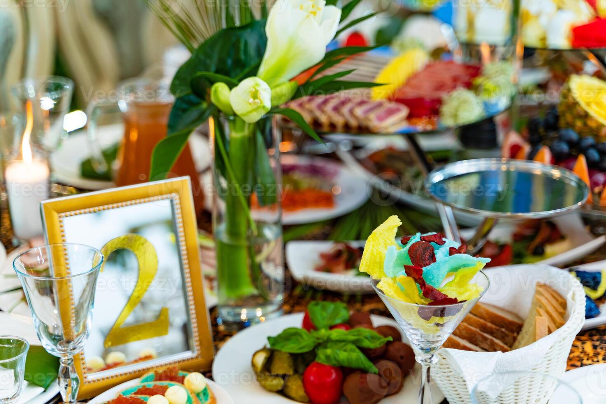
I need the width of the glass vase at (247, 220). (Unit: centimeters) Answer in JSON.

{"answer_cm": 7.2}

I need the width of the table number card at (139, 279). (Unit: centimeters) Answer in JSON.

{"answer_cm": 18.9}

Which object, the round serving plate at (507, 189) or the glass vase at (247, 220), has the longer longest side? Answer in JSON.

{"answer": "glass vase"}

how long is the thing, the white plate at (341, 199)
(Unit: centimeters) Answer in JSON.

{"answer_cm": 23.1}

how long the fruit platter at (411, 94) is in centimeters? Answer in JSON.

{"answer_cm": 29.7}

I'd like the distance from the camera to the white plate at (341, 199). (Unit: centimeters) Answer in JSON.

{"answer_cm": 139.6}

